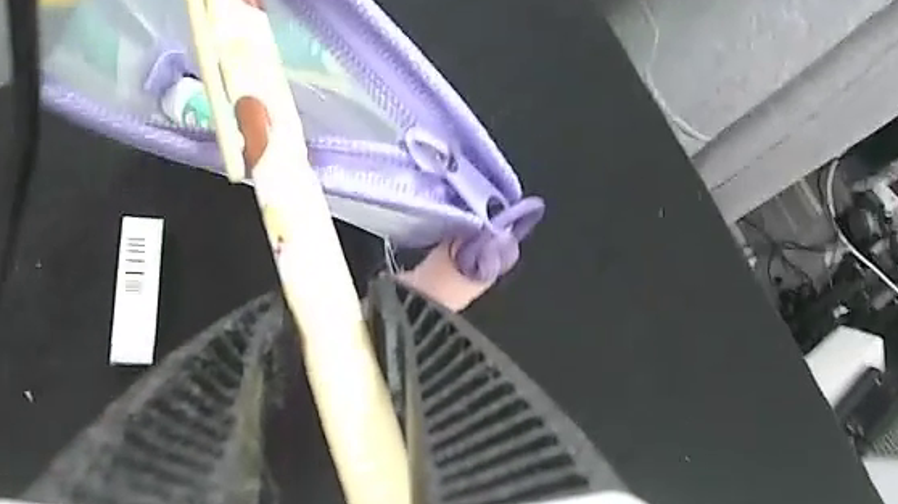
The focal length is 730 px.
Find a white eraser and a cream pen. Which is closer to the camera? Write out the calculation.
White eraser: pixel (135, 287), depth ≈ 30.5 cm
Cream pen: pixel (267, 160), depth ≈ 13.3 cm
Compare the depths: 13.3 < 30.5
Answer: cream pen
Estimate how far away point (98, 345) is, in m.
0.30
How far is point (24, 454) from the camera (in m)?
0.28
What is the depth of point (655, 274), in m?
0.41
